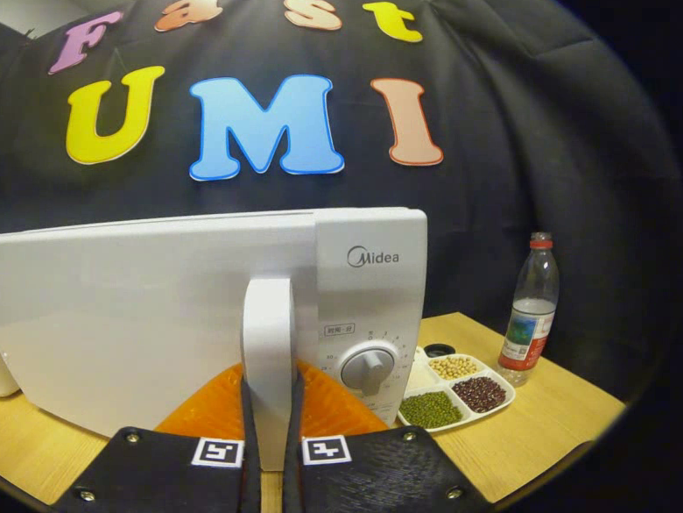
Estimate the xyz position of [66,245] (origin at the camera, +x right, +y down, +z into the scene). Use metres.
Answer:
(-0.158, -0.006, 0.110)

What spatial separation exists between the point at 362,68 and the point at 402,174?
363 millimetres

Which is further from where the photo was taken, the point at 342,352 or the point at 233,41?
the point at 233,41

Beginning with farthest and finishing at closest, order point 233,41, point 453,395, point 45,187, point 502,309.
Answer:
1. point 502,309
2. point 233,41
3. point 45,187
4. point 453,395

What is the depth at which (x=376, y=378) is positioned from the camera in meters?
0.177

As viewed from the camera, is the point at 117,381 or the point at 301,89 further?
the point at 301,89

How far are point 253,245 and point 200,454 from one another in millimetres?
111

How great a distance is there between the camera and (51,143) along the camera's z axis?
410 millimetres

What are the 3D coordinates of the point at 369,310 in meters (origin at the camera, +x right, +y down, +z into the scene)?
(0.018, 0.038, 0.172)

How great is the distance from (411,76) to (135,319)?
900 millimetres

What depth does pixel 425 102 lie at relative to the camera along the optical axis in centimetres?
67.5

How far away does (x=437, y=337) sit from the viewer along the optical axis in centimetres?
45.1

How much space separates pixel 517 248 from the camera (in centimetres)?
75.0

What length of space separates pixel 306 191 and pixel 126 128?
48.8 cm

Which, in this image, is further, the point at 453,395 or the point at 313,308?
the point at 453,395

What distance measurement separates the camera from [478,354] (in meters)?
0.370

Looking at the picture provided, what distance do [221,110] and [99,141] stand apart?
33.1 centimetres

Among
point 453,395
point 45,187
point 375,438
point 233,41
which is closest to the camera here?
point 375,438

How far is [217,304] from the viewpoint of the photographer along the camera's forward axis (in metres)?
0.138

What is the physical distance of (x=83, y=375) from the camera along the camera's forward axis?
0.124 m

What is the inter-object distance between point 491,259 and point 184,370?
789 mm

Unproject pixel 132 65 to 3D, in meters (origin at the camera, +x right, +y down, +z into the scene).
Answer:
(-0.531, -0.626, 0.459)

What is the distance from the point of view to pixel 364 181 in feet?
2.098
